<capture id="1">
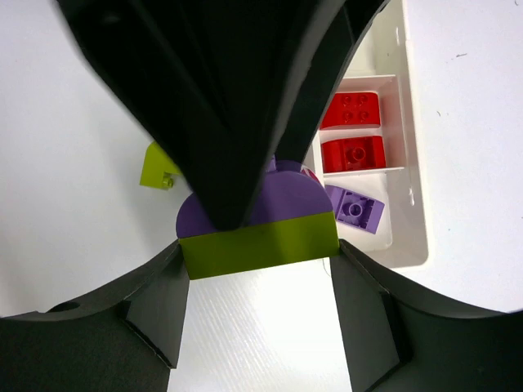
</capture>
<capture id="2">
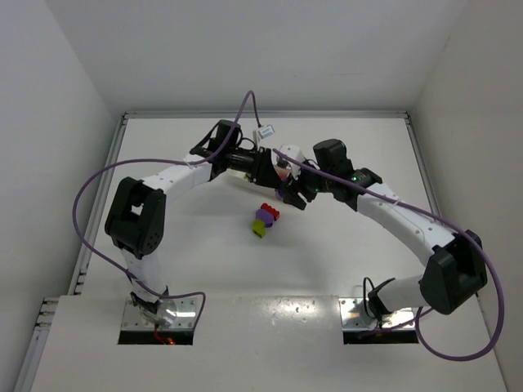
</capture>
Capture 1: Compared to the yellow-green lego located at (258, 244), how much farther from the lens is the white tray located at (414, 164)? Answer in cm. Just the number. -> 15.3
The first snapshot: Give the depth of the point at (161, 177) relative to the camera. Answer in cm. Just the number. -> 28.4
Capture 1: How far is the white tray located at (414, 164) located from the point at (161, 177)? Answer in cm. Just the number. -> 22.3
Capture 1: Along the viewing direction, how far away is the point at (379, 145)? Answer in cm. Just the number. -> 31.1
